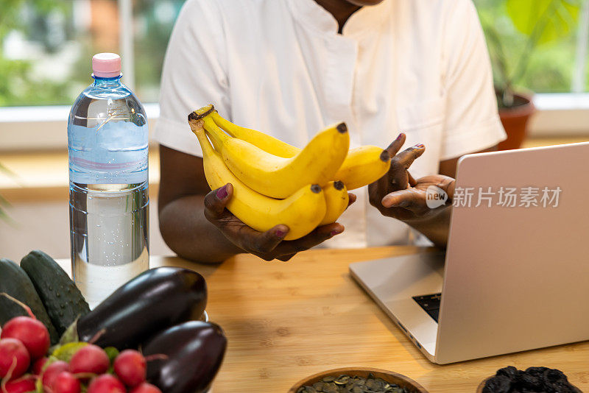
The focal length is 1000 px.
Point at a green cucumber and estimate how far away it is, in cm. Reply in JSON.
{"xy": [54, 290], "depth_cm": 107.1}
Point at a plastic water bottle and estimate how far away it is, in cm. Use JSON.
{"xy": [107, 183], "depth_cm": 131.7}
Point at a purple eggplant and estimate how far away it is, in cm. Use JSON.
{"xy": [146, 307], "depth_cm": 95.4}
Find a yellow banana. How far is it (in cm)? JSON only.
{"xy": [349, 171], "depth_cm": 105.4}
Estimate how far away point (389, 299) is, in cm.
126.2
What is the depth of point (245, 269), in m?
1.382
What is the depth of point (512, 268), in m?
1.090
